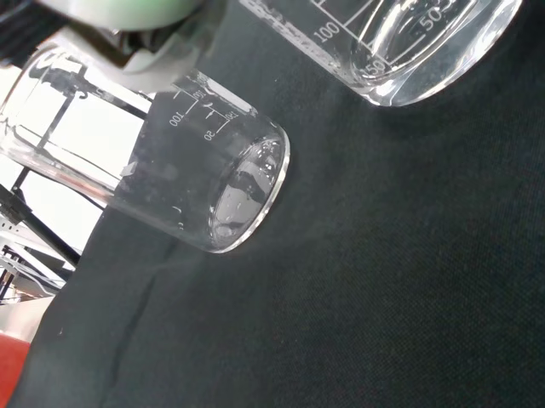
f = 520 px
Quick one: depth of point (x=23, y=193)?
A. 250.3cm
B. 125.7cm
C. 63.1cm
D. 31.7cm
C
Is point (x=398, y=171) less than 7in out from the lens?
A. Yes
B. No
A
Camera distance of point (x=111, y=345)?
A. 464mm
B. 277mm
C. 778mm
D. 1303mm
B
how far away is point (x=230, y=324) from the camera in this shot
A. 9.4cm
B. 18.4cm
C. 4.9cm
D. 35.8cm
B
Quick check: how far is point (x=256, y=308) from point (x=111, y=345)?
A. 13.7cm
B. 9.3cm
A
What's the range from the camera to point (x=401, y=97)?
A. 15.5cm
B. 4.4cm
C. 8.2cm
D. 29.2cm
A
